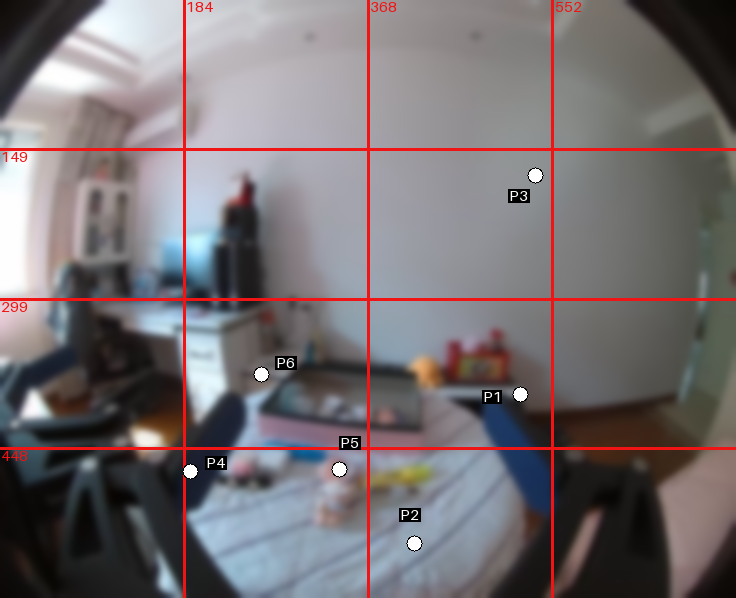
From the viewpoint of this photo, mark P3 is 1.413 m away.
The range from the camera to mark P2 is 0.246 m.
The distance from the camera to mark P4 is 0.064 m.
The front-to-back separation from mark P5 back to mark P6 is 1.025 m.
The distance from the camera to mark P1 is 1.261 m.
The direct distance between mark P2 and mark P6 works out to 1.287 m.
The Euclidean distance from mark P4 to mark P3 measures 2.016 m.
